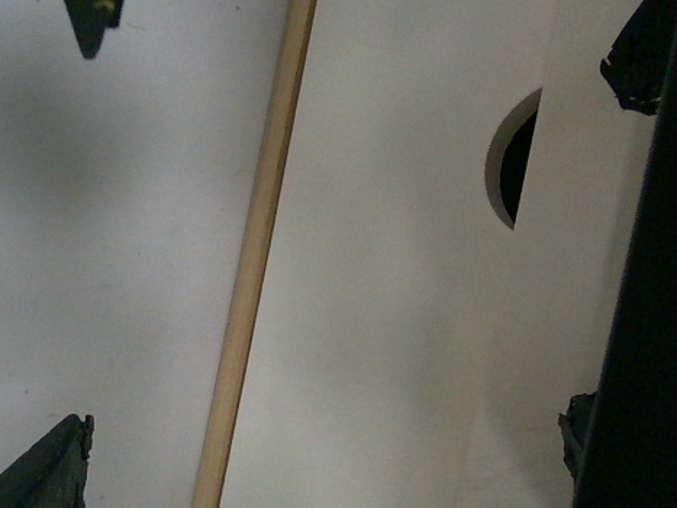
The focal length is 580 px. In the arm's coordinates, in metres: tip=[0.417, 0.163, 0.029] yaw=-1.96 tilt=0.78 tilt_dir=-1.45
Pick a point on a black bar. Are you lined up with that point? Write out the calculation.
Black bar: pixel (645, 370)
Going straight down, the gripper lands at: (42, 307)
Error right in the image ≈ 0.002 m
Error up in the image ≈ 0.020 m (as if seen from straight overhead; perspective puts the point's pixel below the landing spot)
Image right, in the arm's axes = (cos(yaw), sin(yaw)) = (cos(-1.96), sin(-1.96)) = (-0.379, -0.925)
Image up, in the arm's axes = (-sin(yaw), cos(yaw)) = (0.925, -0.379)
Move = error right * image right + error up * image up = 0.002 * (-0.379, -0.925) + 0.020 * (0.925, -0.379) = (0.018, -0.009) m
Goal = tip + move = (0.417, 0.163) + (0.018, -0.009) = (0.435, 0.154) m
Distance to move = sqrt(0.018^2 + (-0.009)^2) = 0.02012 m
Lined up (within 0.02 m)? 0.02012 >= 0.02, so no
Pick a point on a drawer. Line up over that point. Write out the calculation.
Drawer: pixel (377, 298)
Going straight down, the gripper lands at: (42, 307)
Error right in the image ≈ 0.071 m
Error up in the image ≈ 0.008 m
Image right, in the arm's axes = (cos(yaw), sin(yaw)) = (cos(-1.96), sin(-1.96)) = (-0.379, -0.925)
Image up, in the arm's axes = (-sin(yaw), cos(yaw)) = (0.925, -0.379)
Move = error right * image right + error up * image up = 0.071 * (-0.379, -0.925) + 0.008 * (0.925, -0.379) = (-0.020, -0.069) m
Goal = tip + move = (0.417, 0.163) + (-0.020, -0.069) = (0.397, 0.094) m
Distance to move = sqrt((-0.020)^2 + (-0.069)^2) = 0.072 m
Lined up to begin with (within 0.02 m)? 0.072 >= 0.02, so no
